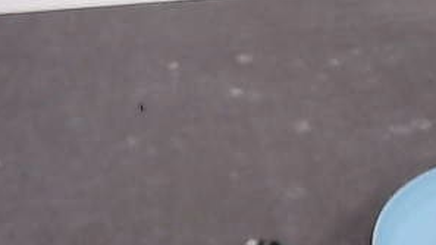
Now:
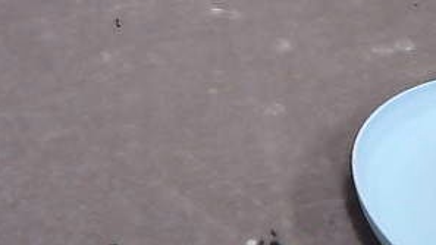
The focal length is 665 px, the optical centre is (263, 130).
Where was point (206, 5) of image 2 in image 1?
[226, 87]
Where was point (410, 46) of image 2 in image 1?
[426, 124]
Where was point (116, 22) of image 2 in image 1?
[141, 106]
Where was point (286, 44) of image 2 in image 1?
[305, 125]
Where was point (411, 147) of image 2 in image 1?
[431, 230]
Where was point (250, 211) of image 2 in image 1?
out of view
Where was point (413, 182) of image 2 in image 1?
out of view
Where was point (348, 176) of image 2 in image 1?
out of view
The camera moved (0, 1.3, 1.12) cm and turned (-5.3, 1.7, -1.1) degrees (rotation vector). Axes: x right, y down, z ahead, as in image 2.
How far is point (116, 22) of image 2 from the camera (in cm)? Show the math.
Same point in image 1: (141, 106)
Lens distortion: small
With the camera's turn undone = (141, 106) rotated by (5.3, -1.7, 1.1) degrees = (121, 41)
Parallax in y = 41 - 22 = 19 px
Pixels from centre = 41 - 130 = -89 px
Depth = (focal length * move down - pixels from centre * move ahead) / parallax = (665 * 1.3 - (-89) * 1.12) / 19 = (864.5 - (-99.68)) / 19 = 964.18 / 19 = 50.7 cm
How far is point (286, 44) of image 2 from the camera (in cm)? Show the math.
Same point in image 1: (305, 125)
Lens distortion: small
With the camera's turn undone = (305, 125) rotated by (5.3, -1.7, 1.1) degrees = (286, 64)
Parallax in y = 64 - 44 = 20 px
Pixels from centre = 64 - 130 = -66 px
Depth = (focal length * move down - pixels from centre * move ahead) / parallax = (665 * 1.3 - (-66) * 1.12) / 20 = (864.5 - (-73.92)) / 20 = 938.42 / 20 = 46.9 cm
